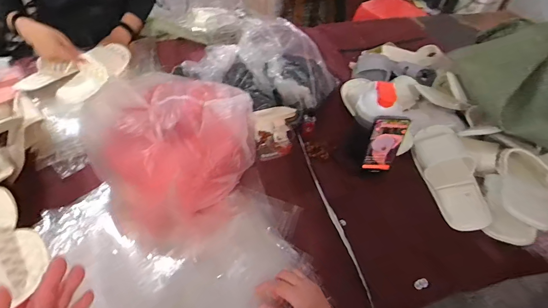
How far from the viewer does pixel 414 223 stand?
69.9 cm

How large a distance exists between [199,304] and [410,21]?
141.9cm

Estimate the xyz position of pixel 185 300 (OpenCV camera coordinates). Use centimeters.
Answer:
(-14.7, 24.2, 52.8)

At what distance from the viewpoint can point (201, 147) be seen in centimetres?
59.1

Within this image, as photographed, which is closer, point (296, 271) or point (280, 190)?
point (296, 271)

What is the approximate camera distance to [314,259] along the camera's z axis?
0.616 meters

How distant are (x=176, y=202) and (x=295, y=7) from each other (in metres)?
2.078

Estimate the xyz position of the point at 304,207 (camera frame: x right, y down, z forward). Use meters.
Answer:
(0.065, 0.113, 0.677)

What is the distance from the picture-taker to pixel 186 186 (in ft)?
1.920

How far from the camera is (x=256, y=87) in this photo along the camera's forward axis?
2.730 feet

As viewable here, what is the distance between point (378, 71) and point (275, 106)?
40.2 cm

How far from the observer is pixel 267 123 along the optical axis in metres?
0.788

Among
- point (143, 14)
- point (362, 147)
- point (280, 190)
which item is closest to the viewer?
point (280, 190)

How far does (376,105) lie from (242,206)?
35.5cm

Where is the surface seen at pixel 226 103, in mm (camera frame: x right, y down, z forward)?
(-93, -100, 631)

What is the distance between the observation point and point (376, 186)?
750mm

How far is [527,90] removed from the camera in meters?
0.855

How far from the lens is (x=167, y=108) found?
619 mm

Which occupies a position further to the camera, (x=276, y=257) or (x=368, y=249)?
(x=368, y=249)

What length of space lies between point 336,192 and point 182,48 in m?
0.744

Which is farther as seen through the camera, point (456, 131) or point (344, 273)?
point (456, 131)

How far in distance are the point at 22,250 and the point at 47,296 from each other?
9.53 inches

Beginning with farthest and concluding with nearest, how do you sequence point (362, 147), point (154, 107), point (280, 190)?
point (362, 147) > point (280, 190) > point (154, 107)
